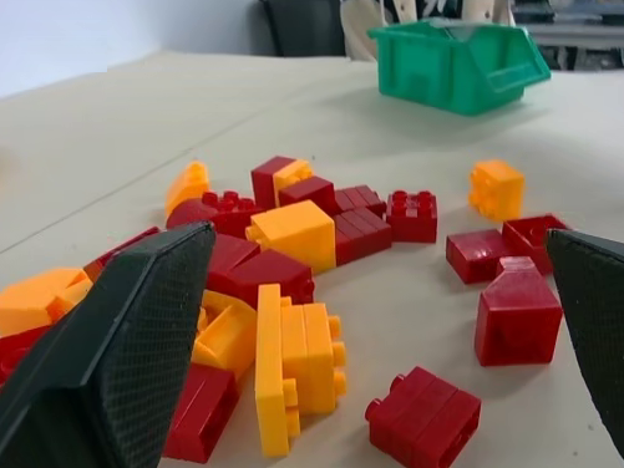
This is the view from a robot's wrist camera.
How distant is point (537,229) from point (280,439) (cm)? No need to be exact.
I'd say 18 cm.
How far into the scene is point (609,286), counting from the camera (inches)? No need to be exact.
Looks like 3 in.
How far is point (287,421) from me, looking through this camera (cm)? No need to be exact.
It's about 18 cm away.
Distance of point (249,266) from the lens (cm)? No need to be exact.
I'd say 23 cm.
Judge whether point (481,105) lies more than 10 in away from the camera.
Yes.
